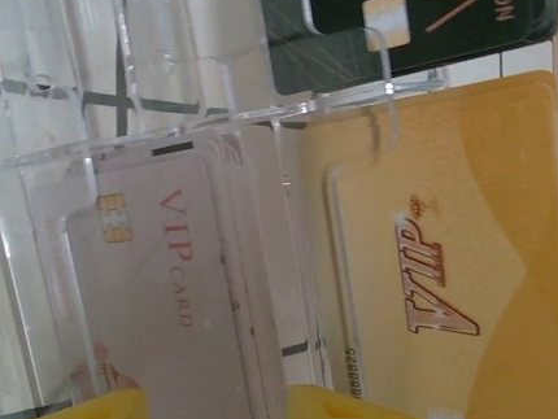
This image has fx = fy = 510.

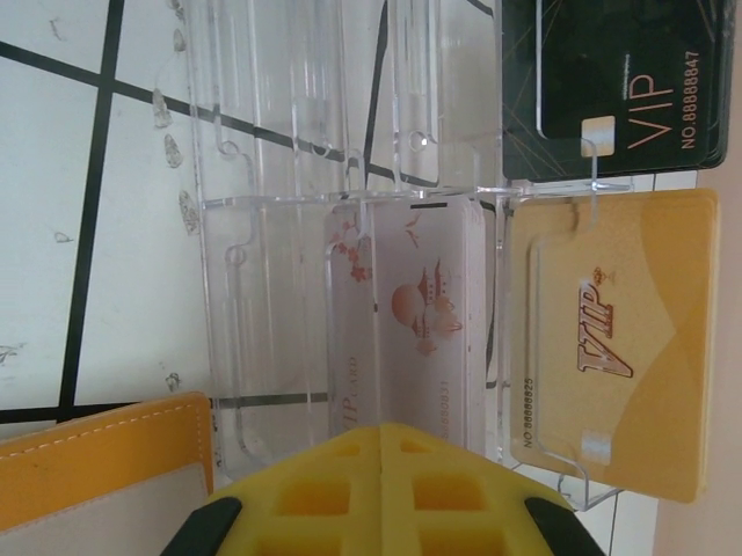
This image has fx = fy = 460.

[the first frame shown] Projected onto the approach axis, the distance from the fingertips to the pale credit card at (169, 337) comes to 2.5 centimeters.
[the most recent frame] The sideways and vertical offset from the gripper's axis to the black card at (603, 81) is 6.3 centimeters to the right and 6.6 centimeters up.
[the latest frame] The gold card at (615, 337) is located 8.1 centimeters from the end effector's fingertips.
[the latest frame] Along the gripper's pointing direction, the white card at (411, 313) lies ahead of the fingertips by 4.7 centimeters.
